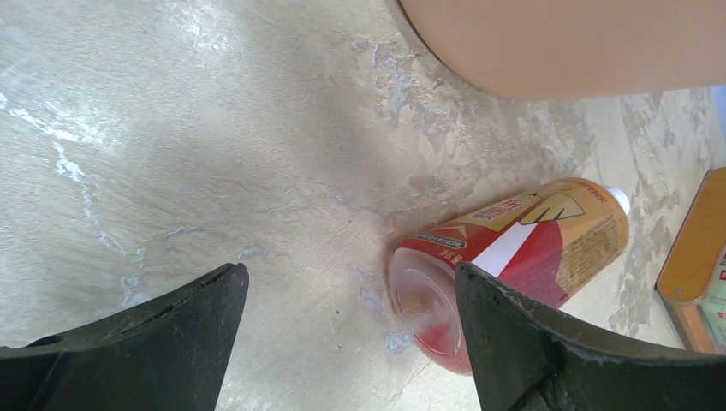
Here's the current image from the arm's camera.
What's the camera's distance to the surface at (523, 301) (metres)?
Close to 0.100 metres.
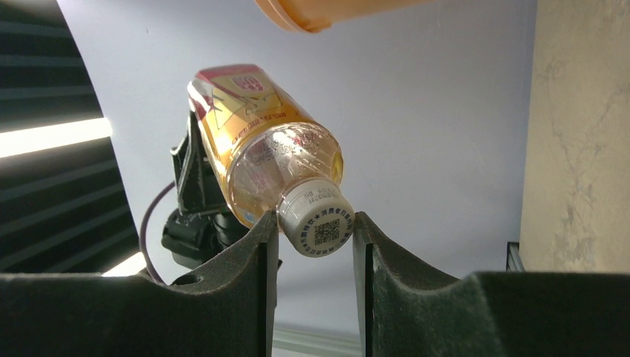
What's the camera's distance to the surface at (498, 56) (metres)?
Close to 0.464 metres.
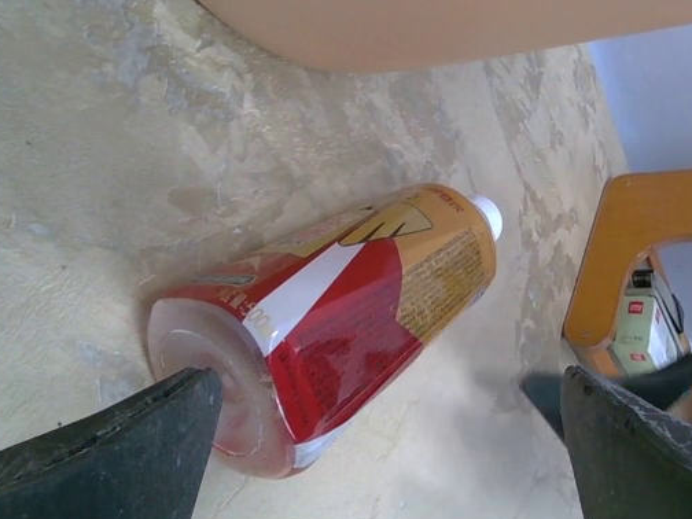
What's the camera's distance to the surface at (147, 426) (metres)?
Close to 0.111 metres.
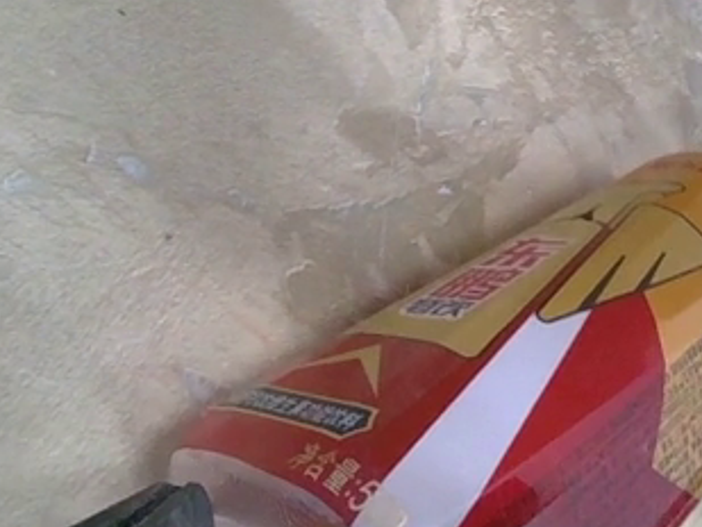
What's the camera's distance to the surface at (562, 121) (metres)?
Close to 0.248 metres.
